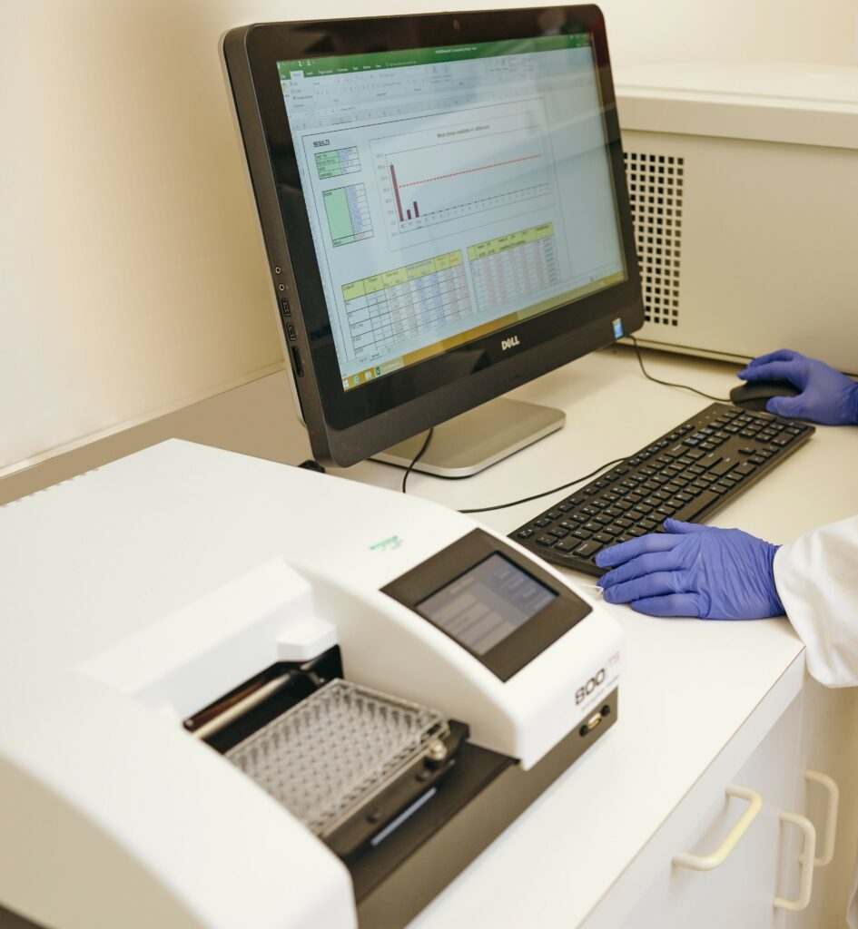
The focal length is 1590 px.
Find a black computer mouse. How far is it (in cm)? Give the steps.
Position in the image: (762, 393)
Endpoints: (730, 397), (800, 387)
Apparent size = √((800 − 730)² + (397 − 387)²) = 71 px
Real size ≈ 8.6 cm
Distance = focal length × real size ÷ apparent size = 1590 × 8.6 ÷ 71 = 192.6 cm
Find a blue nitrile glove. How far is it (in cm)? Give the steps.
Position in the image: (693, 573)
Endpoints: (596, 562), (773, 579)
Apparent size = √((773 − 596)² + (579 − 562)²) = 178 px
Real size ≈ 16.8 cm
Distance = focal length × real size ÷ apparent size = 1590 × 16.8 ÷ 178 = 150.1 cm
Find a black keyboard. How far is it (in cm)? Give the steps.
Position in the image: (663, 484)
Endpoints: (529, 548), (805, 423)
Apparent size = √((805 − 529)² + (548 − 423)²) = 303 px
Real size ≈ 32.2 cm
Distance = focal length × real size ÷ apparent size = 1590 × 32.2 ÷ 303 = 169.0 cm
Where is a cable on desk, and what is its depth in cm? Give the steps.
Position in the image: (547, 493)
Endpoints: (458, 511), (626, 457)
Apparent size = √((626 − 458)² + (511 − 457)²) = 176 px
Real size ≈ 18.5 cm
Distance = focal length × real size ÷ apparent size = 1590 × 18.5 ÷ 176 = 167.1 cm
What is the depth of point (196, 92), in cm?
172.5
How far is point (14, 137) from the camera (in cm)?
156.9
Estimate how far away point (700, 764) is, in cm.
131.4
